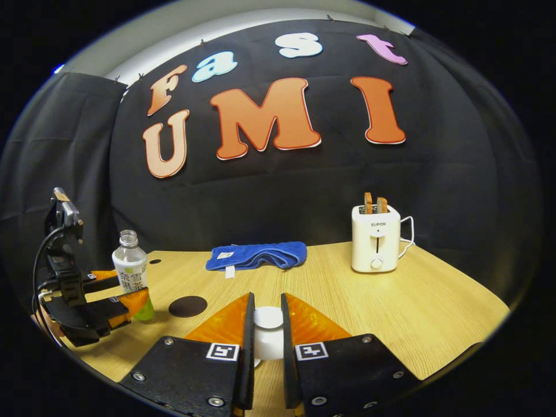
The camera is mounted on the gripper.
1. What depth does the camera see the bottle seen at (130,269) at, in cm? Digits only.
18.9
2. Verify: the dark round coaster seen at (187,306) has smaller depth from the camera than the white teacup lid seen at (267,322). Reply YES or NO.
NO
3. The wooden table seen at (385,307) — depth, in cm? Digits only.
26.4
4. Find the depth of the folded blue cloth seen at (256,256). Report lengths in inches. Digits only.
22.8
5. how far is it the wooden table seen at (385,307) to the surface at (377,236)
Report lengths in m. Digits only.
0.188
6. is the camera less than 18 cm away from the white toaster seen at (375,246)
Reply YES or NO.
NO
